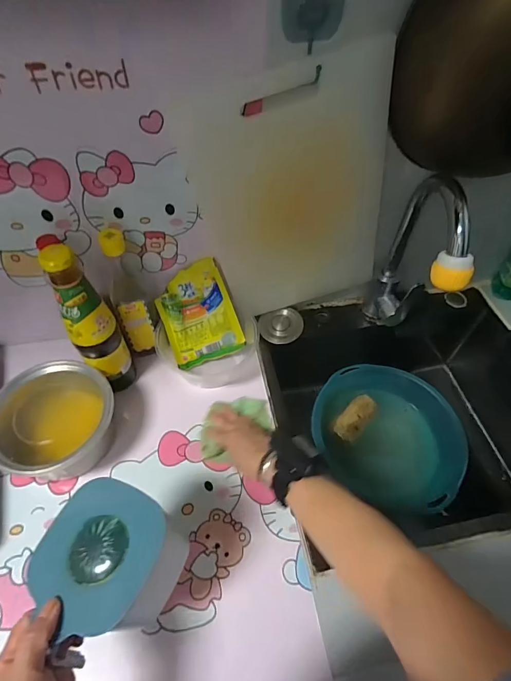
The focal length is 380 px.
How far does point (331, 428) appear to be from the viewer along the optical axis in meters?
0.726

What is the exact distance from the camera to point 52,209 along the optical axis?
0.489m

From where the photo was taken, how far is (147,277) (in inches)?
23.28

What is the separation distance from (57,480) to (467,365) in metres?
0.806

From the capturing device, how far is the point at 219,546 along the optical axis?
49.3 centimetres

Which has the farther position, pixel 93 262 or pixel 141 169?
pixel 93 262

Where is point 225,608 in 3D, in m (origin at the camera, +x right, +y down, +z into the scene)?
(-0.036, 0.326, 0.455)

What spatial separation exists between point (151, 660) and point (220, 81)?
2.140 feet

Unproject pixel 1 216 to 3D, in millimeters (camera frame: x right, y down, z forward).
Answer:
(-328, -161, 485)

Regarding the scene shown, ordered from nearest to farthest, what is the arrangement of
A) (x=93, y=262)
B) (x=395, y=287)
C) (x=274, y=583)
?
(x=274, y=583)
(x=93, y=262)
(x=395, y=287)

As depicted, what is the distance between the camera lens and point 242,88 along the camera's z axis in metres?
0.423

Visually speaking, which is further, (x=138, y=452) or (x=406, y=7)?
(x=138, y=452)

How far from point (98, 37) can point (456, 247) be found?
43.5 cm

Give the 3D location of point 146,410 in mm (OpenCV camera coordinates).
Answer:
(-176, 114, 608)

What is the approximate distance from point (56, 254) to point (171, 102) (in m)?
0.215

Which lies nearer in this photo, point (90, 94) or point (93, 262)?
point (90, 94)

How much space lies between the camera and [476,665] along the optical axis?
23.7 cm

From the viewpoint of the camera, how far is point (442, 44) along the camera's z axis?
0.409 m

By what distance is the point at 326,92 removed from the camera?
433mm

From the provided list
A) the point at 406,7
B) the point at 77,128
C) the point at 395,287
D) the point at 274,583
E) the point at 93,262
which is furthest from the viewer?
the point at 395,287

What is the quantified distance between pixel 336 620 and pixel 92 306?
19.36 inches

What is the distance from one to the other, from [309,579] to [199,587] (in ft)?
0.453

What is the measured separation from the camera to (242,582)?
471 mm
